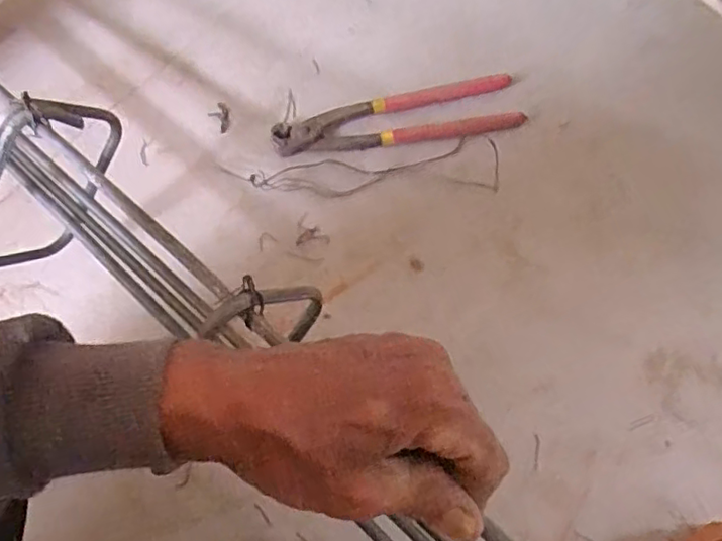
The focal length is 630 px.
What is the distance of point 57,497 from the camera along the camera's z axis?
1.468 ft

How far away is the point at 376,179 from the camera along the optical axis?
1.796 feet

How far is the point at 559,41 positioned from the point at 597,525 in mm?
445

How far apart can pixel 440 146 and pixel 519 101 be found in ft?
0.287

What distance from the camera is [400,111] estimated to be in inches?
22.21

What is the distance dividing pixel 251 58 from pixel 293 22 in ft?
0.176

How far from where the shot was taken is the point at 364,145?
21.77 inches

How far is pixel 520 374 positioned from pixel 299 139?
0.893 feet

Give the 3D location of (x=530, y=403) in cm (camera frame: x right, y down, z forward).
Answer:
(13.1, 10.3, 48.5)

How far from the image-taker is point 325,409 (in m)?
0.232

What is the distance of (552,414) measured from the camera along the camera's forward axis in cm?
48.2

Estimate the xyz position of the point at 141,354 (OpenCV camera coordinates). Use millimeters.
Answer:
(-87, 33, 248)

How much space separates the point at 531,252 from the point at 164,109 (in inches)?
13.95

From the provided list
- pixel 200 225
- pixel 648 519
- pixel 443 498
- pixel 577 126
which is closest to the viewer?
pixel 443 498

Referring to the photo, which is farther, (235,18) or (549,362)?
(235,18)

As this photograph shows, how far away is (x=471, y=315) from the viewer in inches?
20.23

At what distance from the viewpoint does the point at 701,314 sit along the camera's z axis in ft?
1.683

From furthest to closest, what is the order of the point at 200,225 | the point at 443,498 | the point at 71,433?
the point at 200,225 > the point at 443,498 > the point at 71,433

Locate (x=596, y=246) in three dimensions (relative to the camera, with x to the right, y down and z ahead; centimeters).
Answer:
(20.1, -2.0, 53.5)

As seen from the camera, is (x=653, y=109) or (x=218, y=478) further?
(x=653, y=109)

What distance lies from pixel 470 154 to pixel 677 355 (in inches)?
9.35

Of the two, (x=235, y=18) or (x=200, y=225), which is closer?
(x=200, y=225)

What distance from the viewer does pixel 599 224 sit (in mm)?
541
